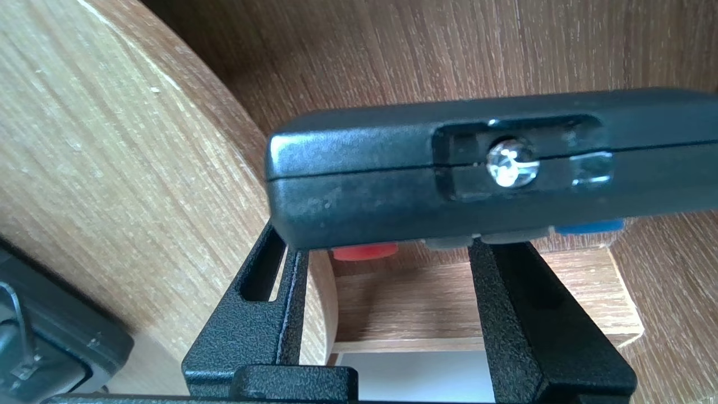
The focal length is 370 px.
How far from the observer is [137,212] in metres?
0.176

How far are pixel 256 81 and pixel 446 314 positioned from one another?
7.56 inches

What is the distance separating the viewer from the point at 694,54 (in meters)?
0.174

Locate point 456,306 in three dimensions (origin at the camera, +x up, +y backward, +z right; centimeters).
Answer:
(-6.5, -24.2, 6.4)

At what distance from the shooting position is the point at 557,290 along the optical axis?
0.082 meters

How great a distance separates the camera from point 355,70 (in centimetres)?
21.0

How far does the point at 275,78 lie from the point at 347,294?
16.5 cm

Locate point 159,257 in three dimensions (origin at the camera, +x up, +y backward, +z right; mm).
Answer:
(-26, -191, -106)

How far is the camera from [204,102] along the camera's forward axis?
0.436 feet

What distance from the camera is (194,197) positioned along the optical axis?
162 mm

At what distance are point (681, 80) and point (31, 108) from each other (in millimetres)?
306

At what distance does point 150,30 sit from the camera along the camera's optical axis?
127 mm

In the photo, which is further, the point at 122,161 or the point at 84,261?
the point at 84,261

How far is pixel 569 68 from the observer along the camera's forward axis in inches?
7.37

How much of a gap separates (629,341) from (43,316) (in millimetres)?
316

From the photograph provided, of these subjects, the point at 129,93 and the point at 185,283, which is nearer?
the point at 129,93

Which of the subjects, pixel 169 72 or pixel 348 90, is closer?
pixel 169 72
